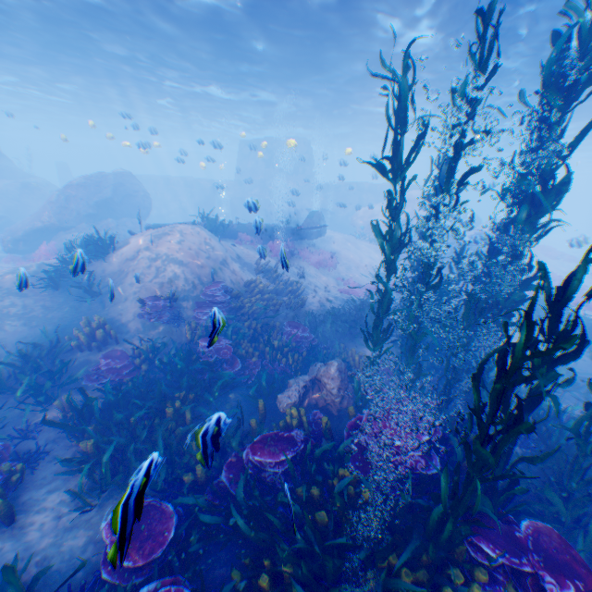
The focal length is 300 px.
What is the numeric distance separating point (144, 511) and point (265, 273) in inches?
427

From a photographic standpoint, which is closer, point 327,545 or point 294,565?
point 294,565

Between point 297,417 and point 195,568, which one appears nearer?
point 195,568

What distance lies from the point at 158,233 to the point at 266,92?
743 inches

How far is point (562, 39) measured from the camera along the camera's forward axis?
4.64 meters

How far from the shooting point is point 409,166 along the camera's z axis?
5.33 metres

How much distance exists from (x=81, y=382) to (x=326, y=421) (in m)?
7.03

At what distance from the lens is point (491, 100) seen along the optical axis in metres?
22.2

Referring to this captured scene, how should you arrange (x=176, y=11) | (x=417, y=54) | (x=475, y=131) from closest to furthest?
1. (x=475, y=131)
2. (x=176, y=11)
3. (x=417, y=54)

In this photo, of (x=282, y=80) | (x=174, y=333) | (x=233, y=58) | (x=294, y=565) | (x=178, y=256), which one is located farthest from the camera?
(x=282, y=80)

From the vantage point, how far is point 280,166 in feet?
118

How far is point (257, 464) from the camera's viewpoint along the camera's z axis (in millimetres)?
5262

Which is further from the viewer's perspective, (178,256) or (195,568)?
(178,256)

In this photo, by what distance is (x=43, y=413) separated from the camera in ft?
23.9

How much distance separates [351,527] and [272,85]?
26.5 meters

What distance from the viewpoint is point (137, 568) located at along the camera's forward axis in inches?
163

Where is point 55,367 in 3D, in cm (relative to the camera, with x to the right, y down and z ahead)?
(-681, 203, 837)

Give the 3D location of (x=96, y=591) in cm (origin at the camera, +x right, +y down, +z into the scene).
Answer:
(-269, 398, 399)

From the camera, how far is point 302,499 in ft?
15.7

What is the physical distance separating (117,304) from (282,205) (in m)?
26.8

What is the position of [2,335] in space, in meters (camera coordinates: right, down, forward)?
(-9.13, 1.22, 9.20)

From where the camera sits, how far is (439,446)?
210 inches

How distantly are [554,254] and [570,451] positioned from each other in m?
30.1
